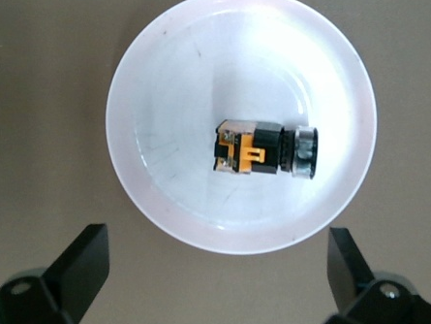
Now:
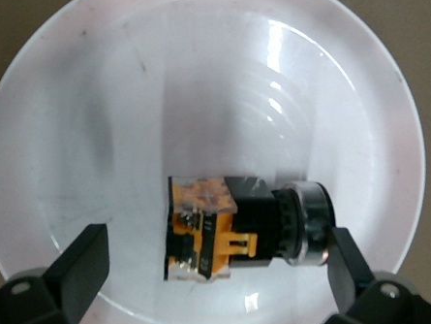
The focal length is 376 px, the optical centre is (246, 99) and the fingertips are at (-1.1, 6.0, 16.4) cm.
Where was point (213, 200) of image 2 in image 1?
[243, 128]
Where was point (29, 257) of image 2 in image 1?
[131, 172]
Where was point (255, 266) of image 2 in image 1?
[266, 172]
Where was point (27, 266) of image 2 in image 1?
[130, 177]
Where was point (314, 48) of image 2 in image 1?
[306, 41]
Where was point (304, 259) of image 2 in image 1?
[297, 167]
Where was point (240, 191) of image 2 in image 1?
[260, 126]
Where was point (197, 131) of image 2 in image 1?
[233, 93]
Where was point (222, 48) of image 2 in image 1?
[247, 41]
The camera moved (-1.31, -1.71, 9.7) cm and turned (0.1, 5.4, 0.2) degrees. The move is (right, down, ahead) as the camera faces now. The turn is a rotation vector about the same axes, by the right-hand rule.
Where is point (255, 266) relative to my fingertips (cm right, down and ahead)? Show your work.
Match in image 1: (266, 172)
Lens distortion: small
Without the rotation = (266, 172) rotated by (-0.1, -5.4, -0.2) degrees = (231, 173)
Shift in y = 173 - 266 = -93 px
Pixels from centre = 173 - 99 = 74 px
Depth = (focal length · move down - pixels from centre · move ahead) / shift = (376 · (-1.71) - 74 · 9.7) / (-93) = (-642.96 - 717.8) / (-93) = -1360.76 / (-93) = 14.6 cm
Right of the camera = (x - centre x) · depth / focal length = (255 - 246) · 14.6 / 376 = 0.3 cm
Down from the camera = (y - centre y) · depth / focal length = (266 - 99) · 14.6 / 376 = 6.5 cm
From the fingertips = (right, down, depth) - fingertips = (0.3, 6.5, 14.6) - (-1.1, 6.0, 16.4) = (1.4, 0.5, -1.8) cm
Between the fingers? yes
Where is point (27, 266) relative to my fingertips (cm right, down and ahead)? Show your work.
Match in image 1: (130, 177)
Lens distortion: small
Without the rotation = (130, 177) rotated by (-0.1, -5.4, -0.2) degrees = (90, 181)
Shift in y = 181 - 266 = -85 px
Pixels from centre = 181 - 99 = 82 px
Depth = (focal length · move down - pixels from centre · move ahead) / shift = (376 · (-1.71) - 82 · 9.7) / (-85) = (-642.96 - 795.4) / (-85) = -1438.36 / (-85) = 16.9 cm
Right of the camera ≈ -10.0 cm
Down from the camera ≈ 7.6 cm
From the fingertips = (right, down, depth) - fingertips = (-10.0, 7.6, 16.9) - (-1.1, 6.0, 16.4) = (-8.9, 1.6, 0.5) cm
Between the fingers? no
